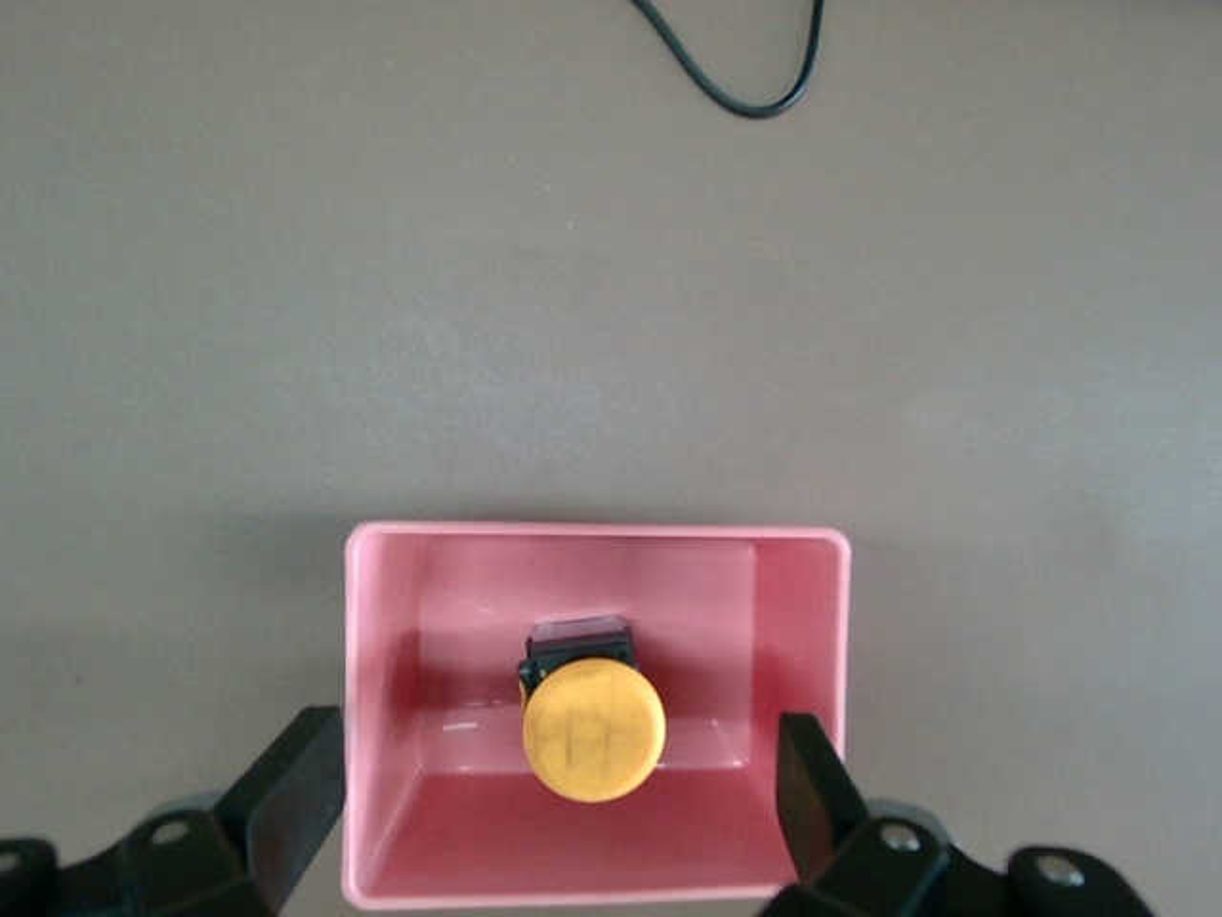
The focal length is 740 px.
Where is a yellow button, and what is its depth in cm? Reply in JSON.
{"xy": [596, 717], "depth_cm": 19.7}
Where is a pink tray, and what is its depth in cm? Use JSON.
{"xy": [736, 612], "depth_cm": 28.5}
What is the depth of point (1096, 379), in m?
0.30
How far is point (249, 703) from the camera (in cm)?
26.8
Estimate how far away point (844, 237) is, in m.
0.29
